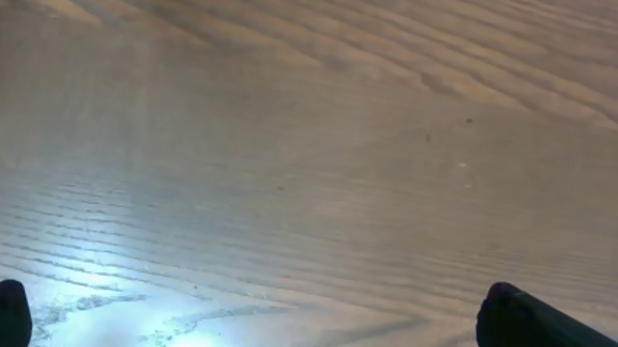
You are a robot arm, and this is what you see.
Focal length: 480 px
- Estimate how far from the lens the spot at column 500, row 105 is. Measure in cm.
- 40.5 cm or so.
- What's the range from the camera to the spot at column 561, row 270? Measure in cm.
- The camera is 44.3 cm from the spot at column 561, row 270.
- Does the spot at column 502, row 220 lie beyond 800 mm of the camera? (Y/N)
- N
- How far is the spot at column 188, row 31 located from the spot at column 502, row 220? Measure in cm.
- My estimate is 29.7 cm.
